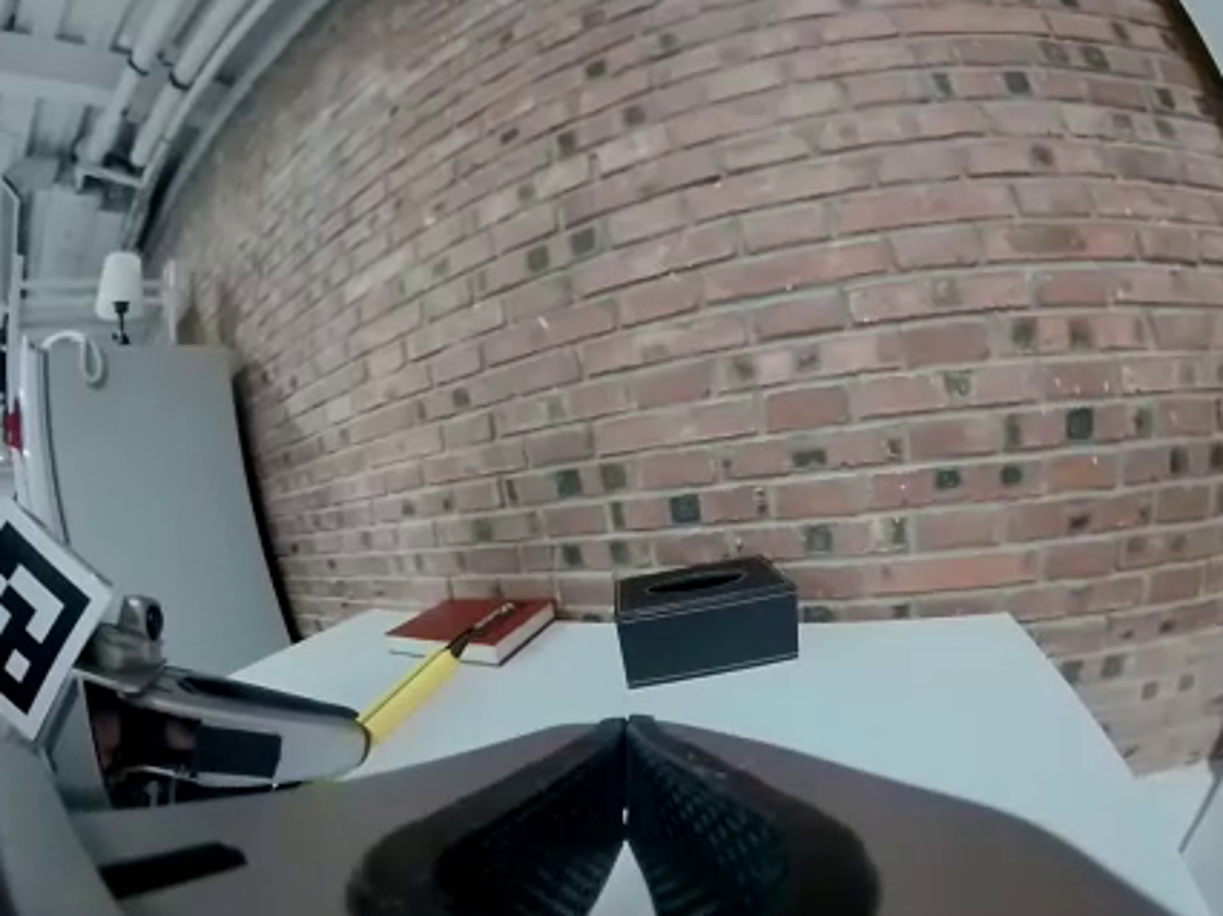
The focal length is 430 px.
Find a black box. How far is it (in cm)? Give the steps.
Position in the image: (713, 615)
Edges: (618, 635), (796, 604)
Apparent size = sqrt((796 - 618)^2 + (635 - 604)^2) = 181 px
Physical size ≈ 19.6 cm
Distance from the camera = focal length * physical size / apparent size = 430 * 19.6 / 181 = 46.6 cm
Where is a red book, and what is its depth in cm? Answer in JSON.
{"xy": [498, 641], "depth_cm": 57.7}
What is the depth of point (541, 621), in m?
0.665
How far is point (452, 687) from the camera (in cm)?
52.3
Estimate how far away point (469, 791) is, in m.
0.068
